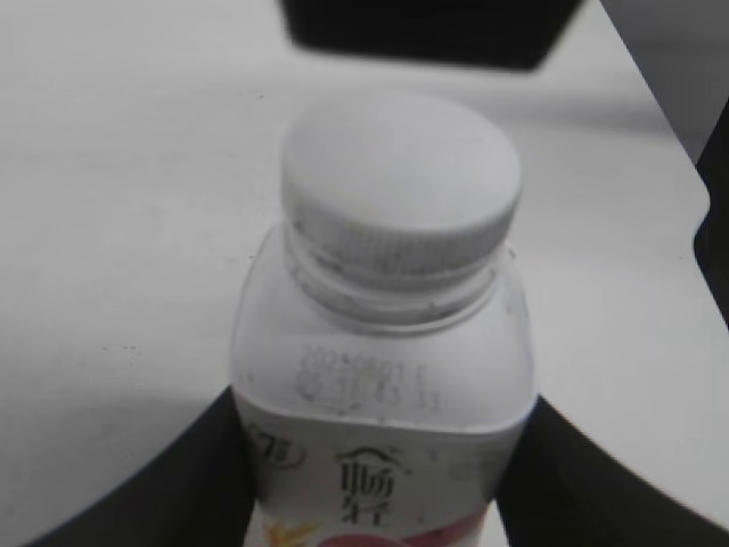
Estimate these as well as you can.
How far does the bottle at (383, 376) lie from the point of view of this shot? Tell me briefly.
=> It's 8.7 centimeters away.
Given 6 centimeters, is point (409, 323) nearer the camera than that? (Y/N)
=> N.
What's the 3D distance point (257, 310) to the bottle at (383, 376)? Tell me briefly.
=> Somewhere around 2.4 centimeters.
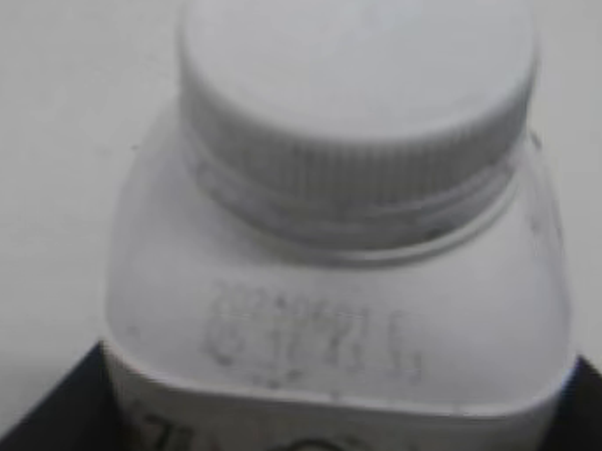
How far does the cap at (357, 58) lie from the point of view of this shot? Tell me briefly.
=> It's 8.3 centimeters away.
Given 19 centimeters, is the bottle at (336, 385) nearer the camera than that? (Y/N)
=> Y.
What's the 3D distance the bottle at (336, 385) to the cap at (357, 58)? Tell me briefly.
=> Somewhere around 3.3 centimeters.
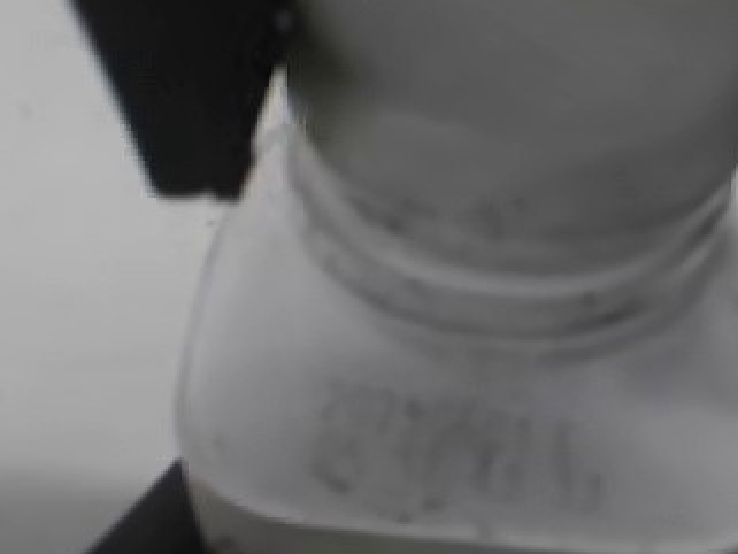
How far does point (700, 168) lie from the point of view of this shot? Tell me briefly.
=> It's 7.9 centimeters away.
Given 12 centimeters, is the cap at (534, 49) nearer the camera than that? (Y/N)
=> Y.
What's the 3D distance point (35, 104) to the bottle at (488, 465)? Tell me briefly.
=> Somewhere around 20.0 centimeters.
